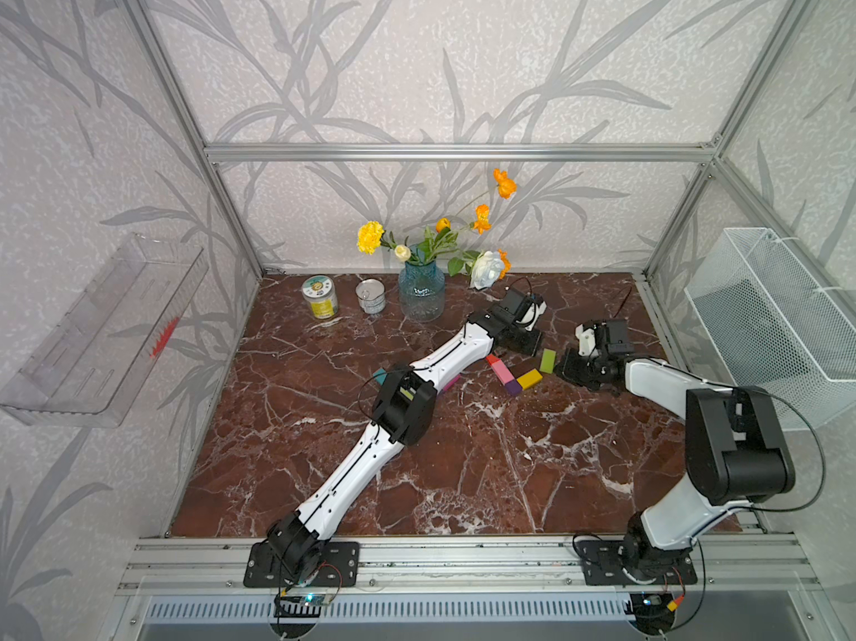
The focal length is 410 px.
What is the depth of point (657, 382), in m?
0.618
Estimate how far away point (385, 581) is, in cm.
74.3
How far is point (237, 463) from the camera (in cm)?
87.8
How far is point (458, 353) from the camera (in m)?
0.750
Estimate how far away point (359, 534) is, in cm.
78.7
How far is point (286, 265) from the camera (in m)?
1.263
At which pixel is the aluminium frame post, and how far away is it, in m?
(231, 210), 1.068 m
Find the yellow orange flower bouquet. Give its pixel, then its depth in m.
(484, 270), 0.853 m
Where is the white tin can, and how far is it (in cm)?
(371, 293), 110.5 cm
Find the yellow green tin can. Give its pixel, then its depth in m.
(320, 292), 1.070 m
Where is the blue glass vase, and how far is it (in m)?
(422, 287), 1.049 m
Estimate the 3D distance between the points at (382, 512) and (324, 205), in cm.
76.0
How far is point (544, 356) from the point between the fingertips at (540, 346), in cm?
2.6
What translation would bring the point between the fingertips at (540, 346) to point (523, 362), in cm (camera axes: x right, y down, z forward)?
-4.4, 4.1, 0.0
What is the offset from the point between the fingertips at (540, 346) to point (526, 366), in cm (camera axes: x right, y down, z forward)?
-3.8, 5.0, -0.7
